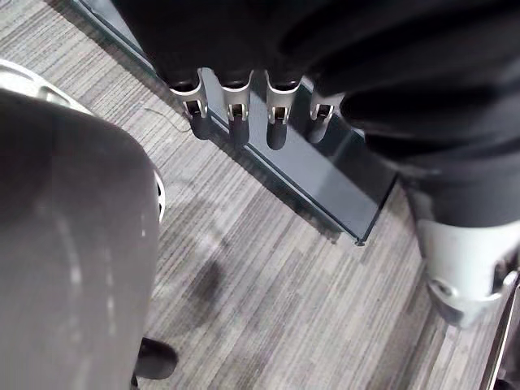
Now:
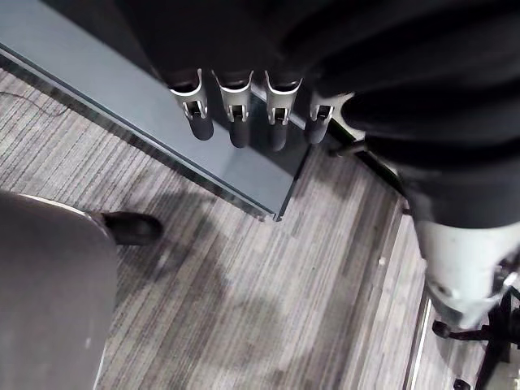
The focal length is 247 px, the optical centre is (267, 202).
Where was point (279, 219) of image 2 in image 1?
[361, 244]
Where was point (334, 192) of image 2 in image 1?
[405, 225]
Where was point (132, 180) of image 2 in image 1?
[232, 191]
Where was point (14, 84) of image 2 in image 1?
[157, 104]
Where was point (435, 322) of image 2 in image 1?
[498, 379]
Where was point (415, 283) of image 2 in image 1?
[481, 334]
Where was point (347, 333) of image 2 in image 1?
[405, 373]
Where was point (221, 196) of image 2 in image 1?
[300, 214]
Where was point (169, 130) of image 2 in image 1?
[279, 153]
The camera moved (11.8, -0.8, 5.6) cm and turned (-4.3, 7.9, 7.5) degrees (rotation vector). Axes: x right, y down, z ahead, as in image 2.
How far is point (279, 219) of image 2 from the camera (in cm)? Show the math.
Same point in image 1: (361, 244)
Lens distortion: small
Without the rotation = (361, 244) rotated by (4.3, -7.9, -7.5) degrees = (326, 214)
Parallax in x = 326 − 279 = 47 px
Pixels from centre = 326 − 267 = 59 px
Depth = (focal length × move right − pixels from centre × move ahead) ÷ parallax = (247 × 11.8 − 59 × 5.6) ÷ 47 = (2914.6 − 330.4) ÷ 47 = 2584.2 ÷ 47 = 55.0 cm
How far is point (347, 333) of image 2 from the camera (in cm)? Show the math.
Same point in image 1: (405, 373)
Lens distortion: small
Without the rotation = (405, 373) rotated by (4.3, -7.9, -7.5) degrees = (376, 322)
Parallax in x = 376 − 347 = 29 px
Pixels from centre = 376 − 267 = 109 px
Depth = (focal length × move right − pixels from centre × move ahead) ÷ parallax = (247 × 11.8 − 109 × 5.6) ÷ 29 = (2914.6 − 610.4) ÷ 29 = 2304.2 ÷ 29 = 79.5 cm
